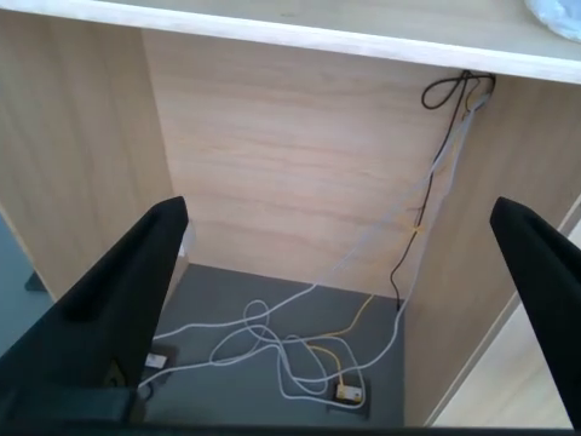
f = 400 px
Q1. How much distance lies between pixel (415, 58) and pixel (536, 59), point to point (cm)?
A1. 10.3 centimeters

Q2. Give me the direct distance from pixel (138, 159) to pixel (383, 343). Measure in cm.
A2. 86.6 centimeters

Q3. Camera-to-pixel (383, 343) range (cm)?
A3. 121.0 centimeters

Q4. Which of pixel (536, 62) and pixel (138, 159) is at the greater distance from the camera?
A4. pixel (138, 159)

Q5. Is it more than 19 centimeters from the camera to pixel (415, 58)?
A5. yes

